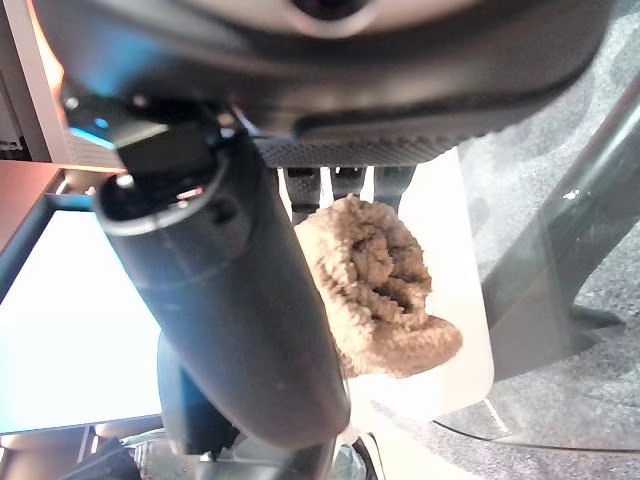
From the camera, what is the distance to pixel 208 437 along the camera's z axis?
174 millimetres

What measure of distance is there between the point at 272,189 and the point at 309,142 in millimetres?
12

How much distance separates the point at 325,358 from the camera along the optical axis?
0.08 meters

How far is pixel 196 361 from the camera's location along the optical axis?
6.4 cm

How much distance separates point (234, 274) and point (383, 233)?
0.182ft

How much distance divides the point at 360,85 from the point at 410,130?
1.4cm

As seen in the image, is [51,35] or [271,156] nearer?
[51,35]

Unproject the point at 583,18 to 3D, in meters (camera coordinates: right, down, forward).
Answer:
(0.038, -0.033, 0.042)

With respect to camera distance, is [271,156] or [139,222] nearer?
[139,222]

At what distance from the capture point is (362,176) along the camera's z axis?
0.371 feet

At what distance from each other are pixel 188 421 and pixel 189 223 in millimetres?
162

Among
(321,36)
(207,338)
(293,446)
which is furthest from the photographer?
(293,446)

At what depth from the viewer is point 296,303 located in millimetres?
66

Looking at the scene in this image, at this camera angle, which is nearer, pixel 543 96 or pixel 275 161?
pixel 543 96

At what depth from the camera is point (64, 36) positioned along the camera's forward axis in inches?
1.55

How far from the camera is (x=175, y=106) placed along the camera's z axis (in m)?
0.05

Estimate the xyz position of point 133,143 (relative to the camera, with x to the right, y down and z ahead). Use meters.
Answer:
(-0.031, -0.017, 0.049)

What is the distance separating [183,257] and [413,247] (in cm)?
7.3

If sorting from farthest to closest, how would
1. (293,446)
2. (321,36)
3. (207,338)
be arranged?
(293,446), (207,338), (321,36)

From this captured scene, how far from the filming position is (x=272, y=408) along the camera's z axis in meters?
0.08

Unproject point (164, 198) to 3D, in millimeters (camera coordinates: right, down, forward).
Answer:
(-27, -9, 53)

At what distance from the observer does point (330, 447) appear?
0.17 m

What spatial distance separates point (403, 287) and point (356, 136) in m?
0.05
